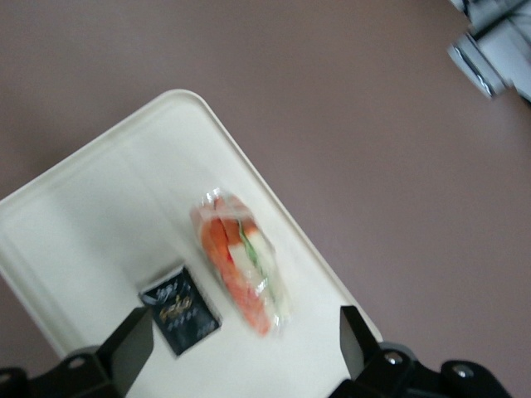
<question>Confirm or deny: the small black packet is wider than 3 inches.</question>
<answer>nope</answer>
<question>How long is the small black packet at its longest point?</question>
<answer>about 2.8 inches</answer>
